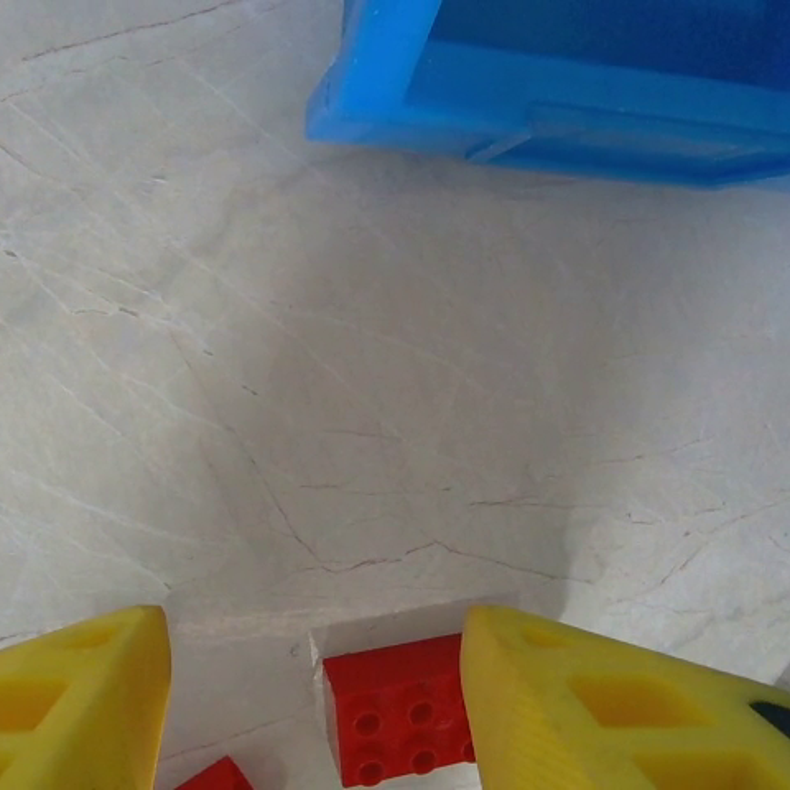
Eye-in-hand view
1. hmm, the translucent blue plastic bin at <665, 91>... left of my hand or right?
right
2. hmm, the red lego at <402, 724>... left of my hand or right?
right
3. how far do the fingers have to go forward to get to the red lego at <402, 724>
5.9cm
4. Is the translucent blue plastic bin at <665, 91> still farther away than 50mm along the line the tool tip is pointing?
yes
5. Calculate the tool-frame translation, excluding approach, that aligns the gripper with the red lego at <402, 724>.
2.6cm right / 9.6cm down
